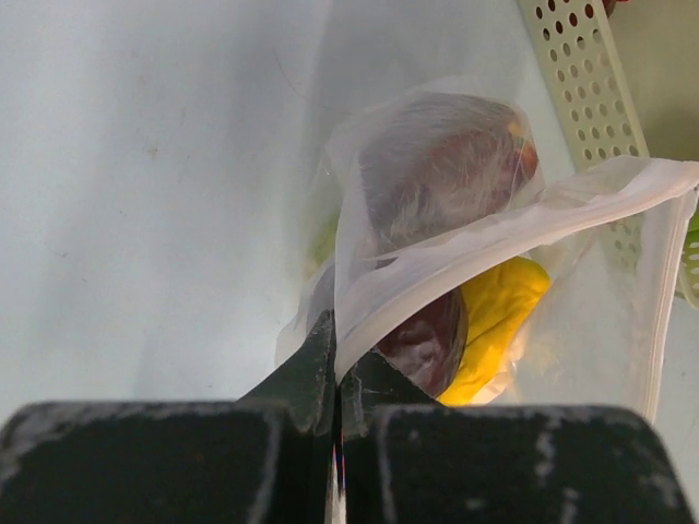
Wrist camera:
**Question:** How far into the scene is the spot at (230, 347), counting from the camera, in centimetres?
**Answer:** It's about 34.3 cm away.

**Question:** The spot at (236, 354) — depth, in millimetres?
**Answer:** Maybe 344 mm.

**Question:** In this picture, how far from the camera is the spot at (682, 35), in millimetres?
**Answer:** 360 mm, roughly.

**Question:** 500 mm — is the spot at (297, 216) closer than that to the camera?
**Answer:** yep

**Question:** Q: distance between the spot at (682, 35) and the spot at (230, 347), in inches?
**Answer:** It comes to 16.4 in.

